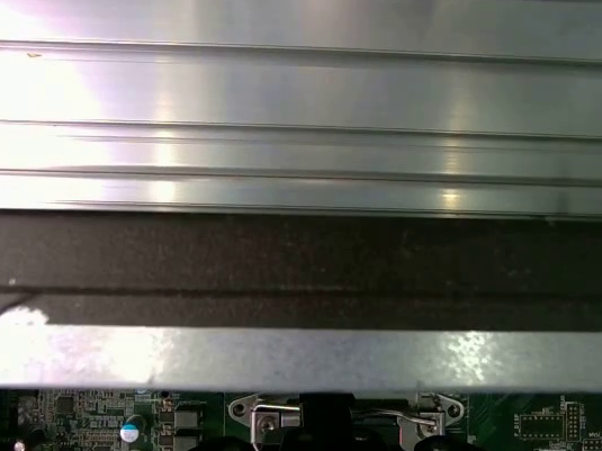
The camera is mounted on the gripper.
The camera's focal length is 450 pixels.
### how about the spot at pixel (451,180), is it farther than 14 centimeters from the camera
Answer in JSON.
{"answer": true}

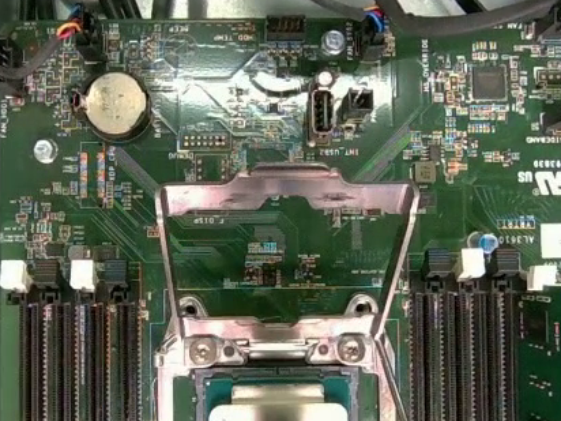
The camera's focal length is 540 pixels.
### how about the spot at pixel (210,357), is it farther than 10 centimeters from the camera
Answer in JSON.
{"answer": true}

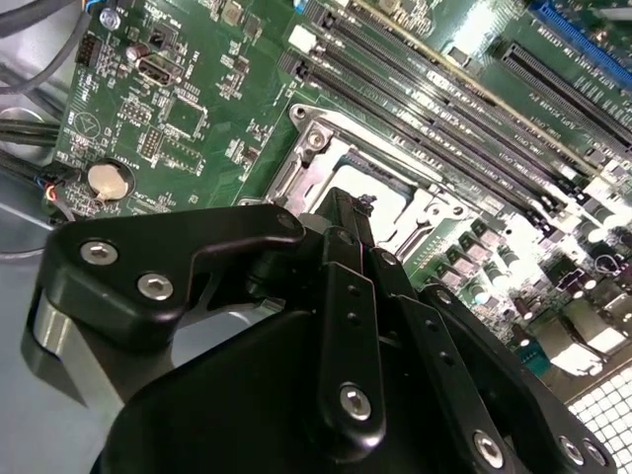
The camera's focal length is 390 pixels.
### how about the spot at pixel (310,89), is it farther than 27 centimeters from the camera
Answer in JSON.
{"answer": false}

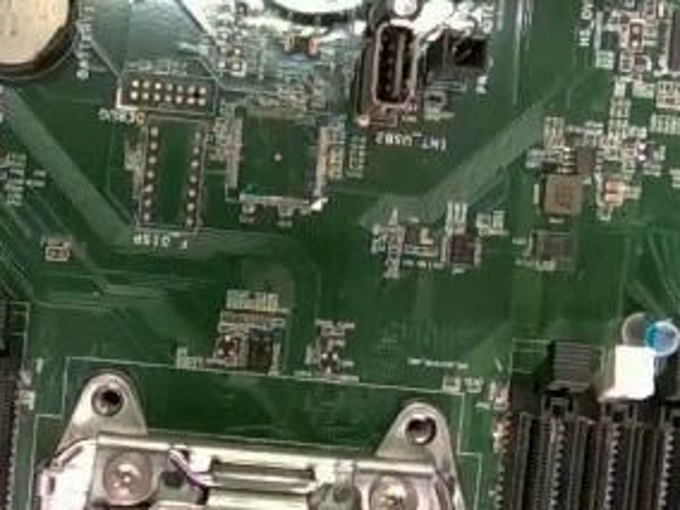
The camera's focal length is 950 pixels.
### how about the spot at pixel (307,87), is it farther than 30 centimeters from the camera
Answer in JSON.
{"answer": false}

